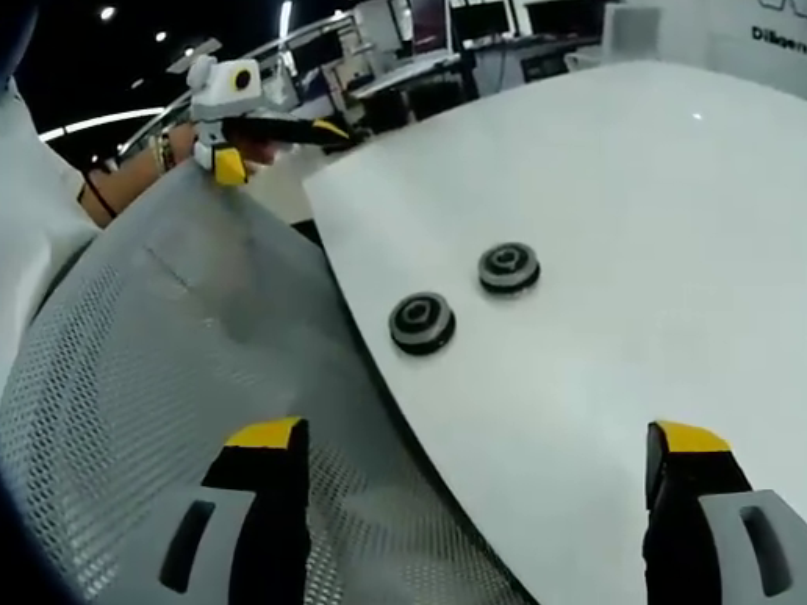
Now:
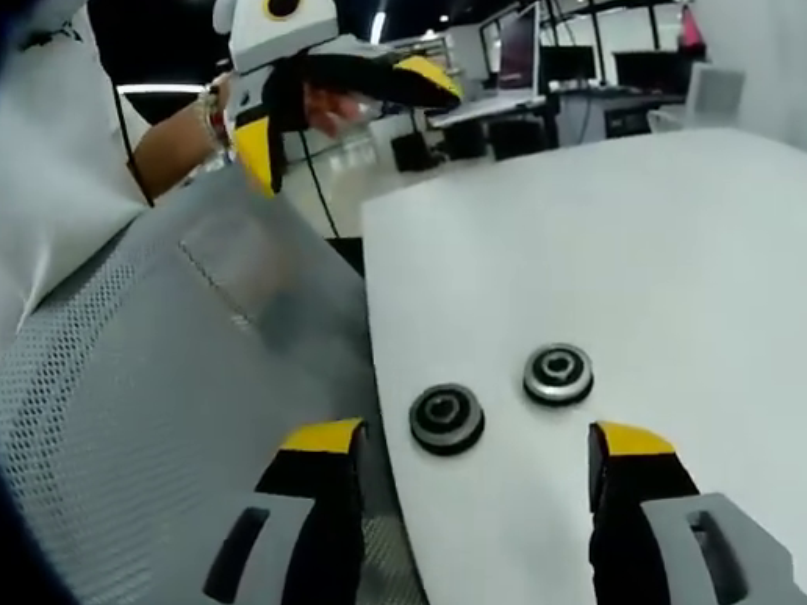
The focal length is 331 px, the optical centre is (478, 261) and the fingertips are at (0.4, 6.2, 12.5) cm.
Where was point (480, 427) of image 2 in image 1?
[451, 322]
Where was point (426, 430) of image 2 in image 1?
[405, 332]
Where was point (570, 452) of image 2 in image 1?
[531, 326]
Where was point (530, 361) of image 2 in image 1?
[483, 260]
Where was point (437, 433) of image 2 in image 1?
[414, 333]
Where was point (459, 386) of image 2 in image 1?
[428, 293]
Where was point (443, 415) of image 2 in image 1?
[418, 316]
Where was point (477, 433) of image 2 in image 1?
[450, 328]
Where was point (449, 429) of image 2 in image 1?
[425, 327]
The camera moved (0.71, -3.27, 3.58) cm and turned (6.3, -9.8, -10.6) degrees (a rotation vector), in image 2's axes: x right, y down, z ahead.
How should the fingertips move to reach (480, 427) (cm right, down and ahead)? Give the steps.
Match in image 1: (451, 322)
Lens distortion: too large to triangulate
Depth ≈ 16.8 cm
Right of the camera ≈ 0.1 cm
Down from the camera ≈ 9.2 cm
From the fingertips = (right, down, depth) − fingertips = (0.1, 9.2, 16.8) − (0.4, 6.2, 12.5) = (-0.3, 3.0, 4.3) cm
Between the fingers? no
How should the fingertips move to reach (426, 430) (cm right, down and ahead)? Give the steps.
Match in image 1: (405, 332)
Lens distortion: too large to triangulate
Depth ≈ 16.3 cm
Right of the camera ≈ -2.9 cm
Down from the camera ≈ 9.3 cm
From the fingertips = (right, down, depth) − fingertips = (-2.9, 9.3, 16.3) − (0.4, 6.2, 12.5) = (-3.3, 3.1, 3.8) cm
Between the fingers? no
